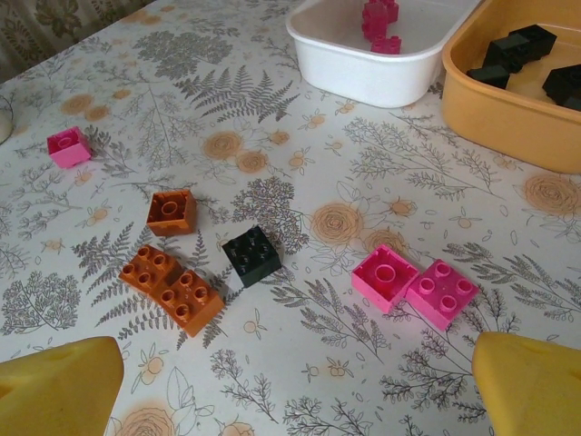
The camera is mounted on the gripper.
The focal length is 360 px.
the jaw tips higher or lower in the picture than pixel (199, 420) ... higher
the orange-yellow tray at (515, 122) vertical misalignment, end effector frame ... up 24 mm
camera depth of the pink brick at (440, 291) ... 223 mm
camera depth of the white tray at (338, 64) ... 336 mm
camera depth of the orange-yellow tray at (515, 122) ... 270 mm
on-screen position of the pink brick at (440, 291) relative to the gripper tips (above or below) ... above
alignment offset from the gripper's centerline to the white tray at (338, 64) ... right 44 mm and up 62 mm
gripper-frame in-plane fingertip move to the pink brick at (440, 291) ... right 93 mm and down 64 mm
